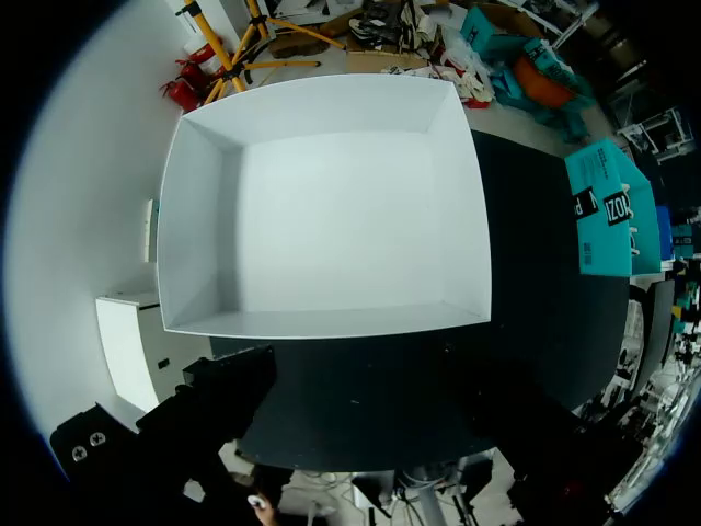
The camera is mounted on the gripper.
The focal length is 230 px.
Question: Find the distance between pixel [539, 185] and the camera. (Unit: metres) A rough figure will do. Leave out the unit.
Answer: 0.35

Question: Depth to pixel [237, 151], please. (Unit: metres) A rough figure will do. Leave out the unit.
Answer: 0.34

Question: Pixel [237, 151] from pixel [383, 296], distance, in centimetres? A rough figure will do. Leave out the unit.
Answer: 36

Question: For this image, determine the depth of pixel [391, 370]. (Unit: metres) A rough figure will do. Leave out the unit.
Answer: 0.35

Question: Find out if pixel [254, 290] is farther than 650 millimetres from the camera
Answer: No.

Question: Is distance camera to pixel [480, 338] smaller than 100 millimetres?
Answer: No.

